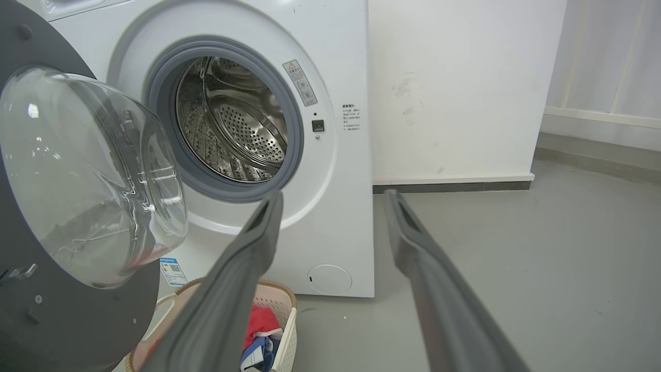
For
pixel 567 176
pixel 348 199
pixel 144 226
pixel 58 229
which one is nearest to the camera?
pixel 58 229

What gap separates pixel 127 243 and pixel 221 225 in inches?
13.26

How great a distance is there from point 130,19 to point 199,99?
378mm

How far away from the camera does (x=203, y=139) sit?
2.663 ft

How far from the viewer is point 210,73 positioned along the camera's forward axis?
0.824 m

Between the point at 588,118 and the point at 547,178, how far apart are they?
0.406 metres

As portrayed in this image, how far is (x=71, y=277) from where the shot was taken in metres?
0.236

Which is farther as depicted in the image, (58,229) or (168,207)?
(168,207)

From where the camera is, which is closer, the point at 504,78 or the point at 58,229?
the point at 58,229

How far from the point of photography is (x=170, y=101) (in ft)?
1.808

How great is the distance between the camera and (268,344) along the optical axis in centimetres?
48.6

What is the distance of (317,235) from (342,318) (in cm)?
24.4

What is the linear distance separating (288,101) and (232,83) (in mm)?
464

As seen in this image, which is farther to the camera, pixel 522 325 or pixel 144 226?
pixel 522 325

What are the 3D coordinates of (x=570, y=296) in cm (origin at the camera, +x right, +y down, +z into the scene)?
(61.7, 28.9, 61.5)

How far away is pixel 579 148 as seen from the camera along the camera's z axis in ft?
3.995

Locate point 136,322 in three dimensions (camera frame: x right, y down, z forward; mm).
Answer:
(-235, 171, 302)

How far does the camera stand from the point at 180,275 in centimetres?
72.4

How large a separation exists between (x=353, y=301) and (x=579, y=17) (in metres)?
1.519

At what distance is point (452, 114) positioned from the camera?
3.208ft

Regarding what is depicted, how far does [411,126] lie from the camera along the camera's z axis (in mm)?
1022

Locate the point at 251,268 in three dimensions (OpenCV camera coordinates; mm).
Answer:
(-25, 27, 81)

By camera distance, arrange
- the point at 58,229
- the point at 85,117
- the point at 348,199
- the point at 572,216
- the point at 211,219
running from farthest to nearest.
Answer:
the point at 572,216, the point at 211,219, the point at 348,199, the point at 85,117, the point at 58,229
